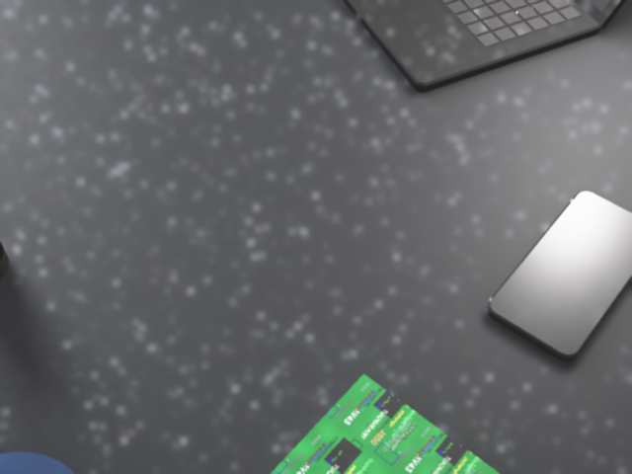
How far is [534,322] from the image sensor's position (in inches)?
24.24

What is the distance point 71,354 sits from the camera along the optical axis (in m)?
0.614

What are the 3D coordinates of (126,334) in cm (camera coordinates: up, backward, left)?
(-7.2, -62.4, 14.0)

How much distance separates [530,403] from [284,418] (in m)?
0.170

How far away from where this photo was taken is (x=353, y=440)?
546mm

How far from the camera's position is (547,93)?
2.567ft

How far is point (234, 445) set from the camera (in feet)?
1.861

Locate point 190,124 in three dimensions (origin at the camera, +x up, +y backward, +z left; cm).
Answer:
(10.1, -76.2, 11.4)

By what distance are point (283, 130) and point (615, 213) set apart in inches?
11.44

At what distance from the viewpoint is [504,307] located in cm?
62.4

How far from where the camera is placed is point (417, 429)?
1.807 feet

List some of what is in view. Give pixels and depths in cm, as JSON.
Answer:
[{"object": "phone", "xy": [569, 277], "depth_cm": 64.0}]

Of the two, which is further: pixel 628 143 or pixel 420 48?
pixel 420 48

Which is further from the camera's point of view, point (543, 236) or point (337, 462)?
point (543, 236)

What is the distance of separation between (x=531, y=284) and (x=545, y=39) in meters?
0.293

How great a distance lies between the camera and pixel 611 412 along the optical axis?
0.579 meters

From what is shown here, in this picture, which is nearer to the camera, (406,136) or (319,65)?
(406,136)

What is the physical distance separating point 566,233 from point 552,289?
0.190 feet
